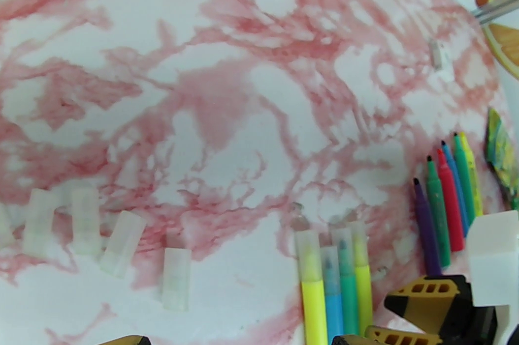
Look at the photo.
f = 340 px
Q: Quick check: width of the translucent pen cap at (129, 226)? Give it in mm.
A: ~16 millimeters
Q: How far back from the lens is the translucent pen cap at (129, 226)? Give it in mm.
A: ~182 millimeters
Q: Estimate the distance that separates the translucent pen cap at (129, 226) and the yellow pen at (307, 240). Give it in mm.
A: ~116 millimeters
